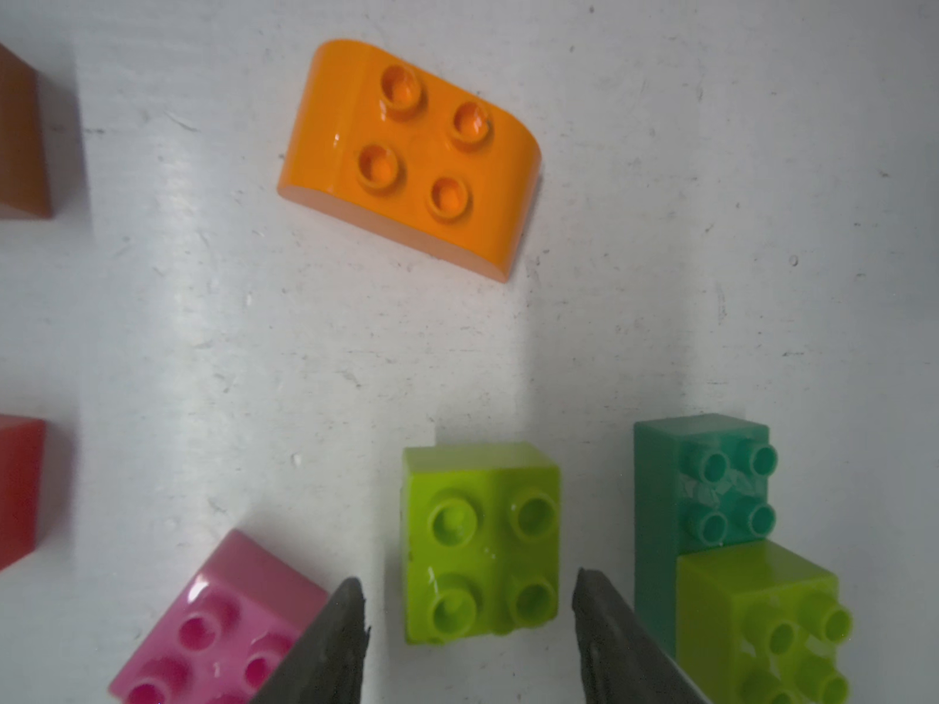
[request] Which side of the frame, left or right, would you cut away to lose the dark green brick at 709,482 while keeping the lime square brick at 483,535?
[reply] right
[request] To move the view from the dark green brick at 709,482 over to the lime square brick at 483,535, should the frame pan right or left?
[reply] left
